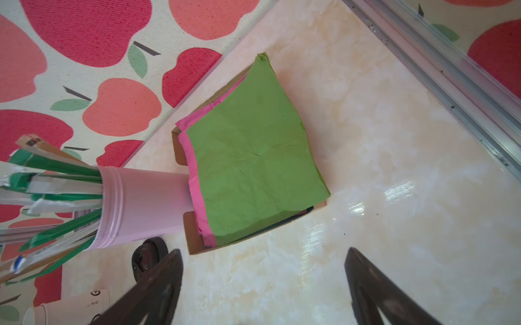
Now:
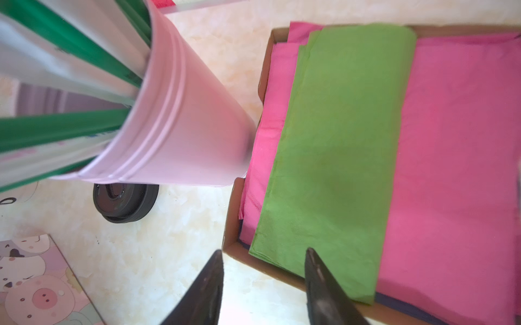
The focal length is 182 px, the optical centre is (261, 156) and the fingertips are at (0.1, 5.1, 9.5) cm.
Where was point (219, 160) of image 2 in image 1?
[170, 208]
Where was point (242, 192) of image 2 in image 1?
[195, 219]
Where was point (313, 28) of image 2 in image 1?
[186, 119]
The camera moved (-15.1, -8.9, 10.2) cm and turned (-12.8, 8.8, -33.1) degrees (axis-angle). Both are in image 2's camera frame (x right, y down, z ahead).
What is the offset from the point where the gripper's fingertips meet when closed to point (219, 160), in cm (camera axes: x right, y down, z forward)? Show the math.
Same point in image 1: (170, 208)
Lens distortion: small
Without the rotation = (170, 208) rotated by (12.8, -8.8, 33.1) degrees = (130, 100)
Parallax in x = 130 - 219 = -89 px
Pixels from centre = 130 - 261 = -131 px
Depth = (focal length · move right - pixels from centre · move ahead) / parallax = (182 · (-15.1) - (-131) · 10.2) / (-89) = (-2748.2 - (-1336.2)) / (-89) = -1412 / (-89) = 15.9 cm
Right of the camera = (x - centre x) · depth / focal length = (219 - 261) · 15.9 / 182 = -3.7 cm
Down from the camera = (y - centre y) · depth / focal length = (160 - 156) · 15.9 / 182 = 0.3 cm
From the fingertips = (right, down, depth) - fingertips = (-3.7, 0.3, 15.9) - (0.1, 5.1, 9.5) = (-3.8, -4.8, 6.4) cm
Between the fingers? no
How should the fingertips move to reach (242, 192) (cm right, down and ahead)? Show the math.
Same point in image 1: (195, 219)
Lens distortion: small
Without the rotation = (195, 219) rotated by (12.8, -8.8, 33.1) degrees = (151, 125)
Parallax in x = 151 - 242 = -91 px
Pixels from centre = 151 - 261 = -110 px
Depth = (focal length · move right - pixels from centre · move ahead) / parallax = (182 · (-15.1) - (-110) · 10.2) / (-91) = (-2748.2 - (-1122)) / (-91) = -1626.2 / (-91) = 17.9 cm
Right of the camera ≈ -1.9 cm
Down from the camera ≈ 3.3 cm
From the fingertips = (right, down, depth) - fingertips = (-1.9, 3.3, 17.9) - (0.1, 5.1, 9.5) = (-2.0, -1.8, 8.4) cm
Between the fingers? no
